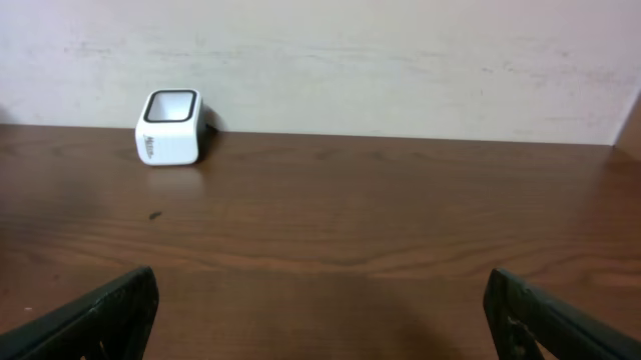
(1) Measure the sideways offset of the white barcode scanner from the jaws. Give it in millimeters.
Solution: It's 215 mm to the left.
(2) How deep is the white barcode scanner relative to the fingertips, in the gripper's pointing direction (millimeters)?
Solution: 391 mm from the fingertips.
